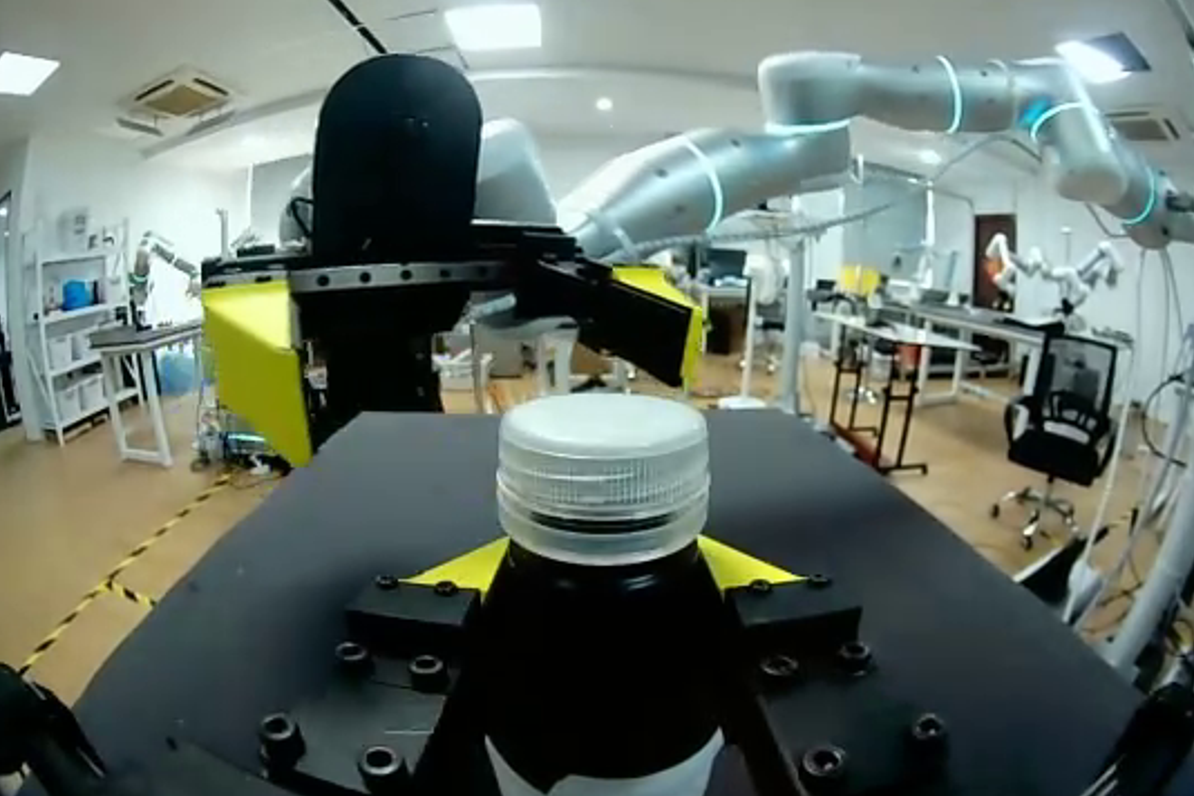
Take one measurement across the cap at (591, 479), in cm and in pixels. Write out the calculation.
True span ≈ 4.2 cm
Opposite edges: (497, 479), (707, 479)
Span in the image = 707 - 497 = 210 px
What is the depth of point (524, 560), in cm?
9.1
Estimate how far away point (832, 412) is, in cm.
303.2
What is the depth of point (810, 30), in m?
2.09
